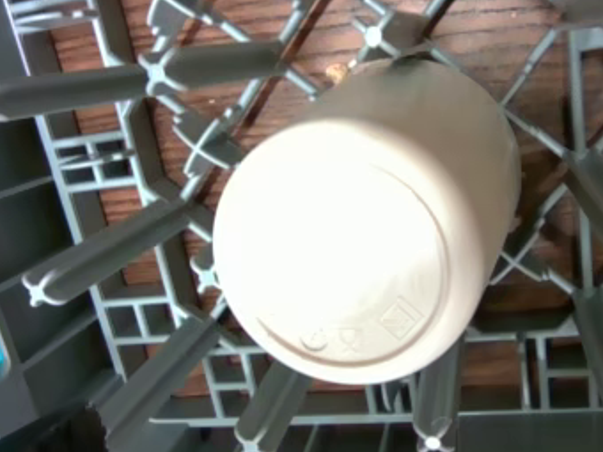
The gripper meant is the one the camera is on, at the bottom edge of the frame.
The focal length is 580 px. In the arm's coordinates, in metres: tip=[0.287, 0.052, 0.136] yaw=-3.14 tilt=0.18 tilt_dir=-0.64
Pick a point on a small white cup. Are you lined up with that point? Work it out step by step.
Small white cup: at (348, 243)
Where the gripper would land: (392, 363)
Gap right in the image ≈ -0.009 m
Gap up in the image ≈ 0.025 m
Image right, in the arm's axes = (cos(yaw), sin(yaw)) = (cos(-3.14), sin(-3.14)) = (-1.000, -0.002)
Image up, in the arm's axes = (-sin(yaw), cos(yaw)) = (0.002, -1.000)
Move = gap right × image right + gap up × image up = -0.009 × (-1.000, -0.002) + 0.025 × (0.002, -1.000) = (0.009, -0.025) m
Goal = tip + move = (0.287, 0.052) + (0.009, -0.025) = (0.296, 0.027) m
Length of the move = √(0.009² + (-0.025)²) = 0.027 m
Lined up (within 0.02 m)? 0.027 ≥ 0.02, so no
